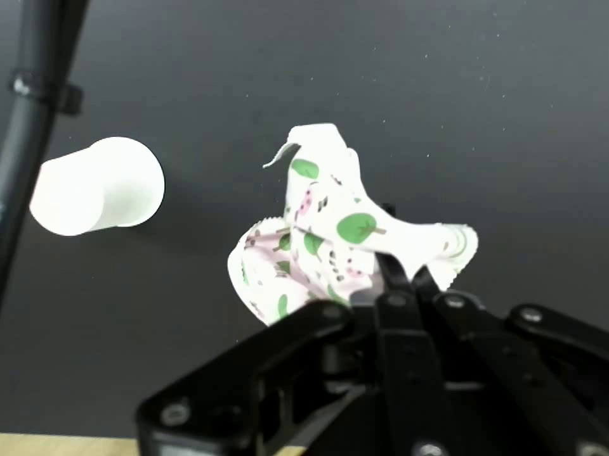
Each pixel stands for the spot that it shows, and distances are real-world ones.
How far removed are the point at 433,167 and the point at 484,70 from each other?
0.104 m

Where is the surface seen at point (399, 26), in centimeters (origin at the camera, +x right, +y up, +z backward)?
(9.0, 19.2, -44.2)

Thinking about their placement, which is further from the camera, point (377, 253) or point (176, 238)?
point (176, 238)

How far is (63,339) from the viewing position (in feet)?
1.701

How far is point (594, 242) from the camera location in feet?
1.583

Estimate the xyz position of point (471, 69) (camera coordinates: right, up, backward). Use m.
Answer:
(0.162, 0.154, -0.449)

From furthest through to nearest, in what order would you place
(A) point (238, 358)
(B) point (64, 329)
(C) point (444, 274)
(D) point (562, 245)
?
(B) point (64, 329) → (D) point (562, 245) → (C) point (444, 274) → (A) point (238, 358)

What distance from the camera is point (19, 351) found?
0.523m

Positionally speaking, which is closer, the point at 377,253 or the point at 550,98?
the point at 377,253

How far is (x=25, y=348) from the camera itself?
0.522m

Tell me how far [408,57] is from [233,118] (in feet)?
0.590

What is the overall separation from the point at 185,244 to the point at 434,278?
38.3 cm

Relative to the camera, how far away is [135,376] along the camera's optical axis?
1.728 ft

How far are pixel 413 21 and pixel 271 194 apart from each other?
0.216 meters

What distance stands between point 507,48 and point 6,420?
67.2 centimetres

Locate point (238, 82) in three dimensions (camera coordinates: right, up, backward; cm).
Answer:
(-6.4, 14.2, -45.6)

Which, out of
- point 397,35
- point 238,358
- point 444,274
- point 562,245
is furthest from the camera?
point 562,245

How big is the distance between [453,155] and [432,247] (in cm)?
33.4

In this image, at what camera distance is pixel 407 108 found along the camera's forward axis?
0.458 meters

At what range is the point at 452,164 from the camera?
468 mm

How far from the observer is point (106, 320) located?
1.681 feet

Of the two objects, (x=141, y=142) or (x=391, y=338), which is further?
(x=141, y=142)

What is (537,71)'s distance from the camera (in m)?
0.448
